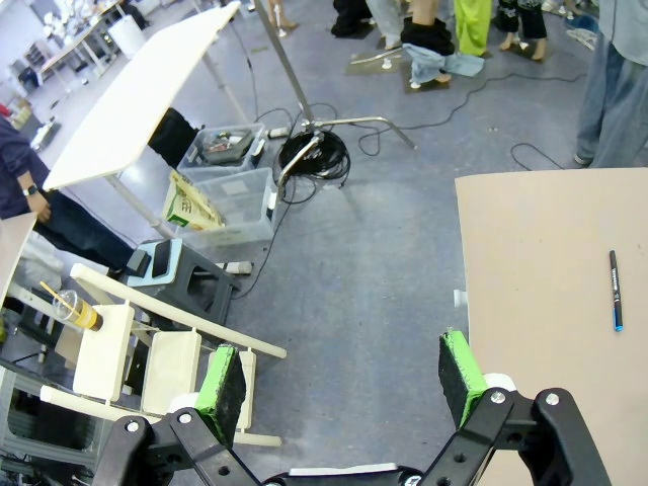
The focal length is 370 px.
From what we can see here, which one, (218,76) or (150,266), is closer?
(150,266)

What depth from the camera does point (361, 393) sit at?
4.393 ft

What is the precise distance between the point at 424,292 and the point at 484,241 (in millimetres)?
950

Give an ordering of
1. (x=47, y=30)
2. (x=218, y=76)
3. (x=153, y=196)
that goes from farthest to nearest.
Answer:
(x=47, y=30) → (x=153, y=196) → (x=218, y=76)

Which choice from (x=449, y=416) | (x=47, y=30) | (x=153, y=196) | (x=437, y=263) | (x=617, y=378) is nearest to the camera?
(x=617, y=378)

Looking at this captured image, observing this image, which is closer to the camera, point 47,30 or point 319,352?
point 319,352

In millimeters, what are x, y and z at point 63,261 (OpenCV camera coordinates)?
(-1986, 107, 2310)

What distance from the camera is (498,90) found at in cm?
190.4

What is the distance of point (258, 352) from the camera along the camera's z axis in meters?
1.56

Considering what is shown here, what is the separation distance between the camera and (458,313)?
1.37 meters

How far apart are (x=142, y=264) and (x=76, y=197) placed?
2100mm

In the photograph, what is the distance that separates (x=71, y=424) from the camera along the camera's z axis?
4.823ft

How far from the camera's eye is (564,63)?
187.8 centimetres

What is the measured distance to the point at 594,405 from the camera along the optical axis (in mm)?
367

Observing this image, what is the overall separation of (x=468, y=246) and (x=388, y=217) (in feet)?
3.79

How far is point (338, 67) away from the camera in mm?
2474

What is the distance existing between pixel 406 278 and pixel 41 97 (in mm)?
6704

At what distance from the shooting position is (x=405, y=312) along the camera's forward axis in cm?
144.7

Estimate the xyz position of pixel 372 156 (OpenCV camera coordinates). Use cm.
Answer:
(26.2, -49.2, 192.7)

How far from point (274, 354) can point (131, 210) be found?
5.350ft

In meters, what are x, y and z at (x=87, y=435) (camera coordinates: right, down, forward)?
(-1.281, 1.022, 1.511)

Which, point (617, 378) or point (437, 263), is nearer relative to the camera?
point (617, 378)

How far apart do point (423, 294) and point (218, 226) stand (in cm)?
111.9
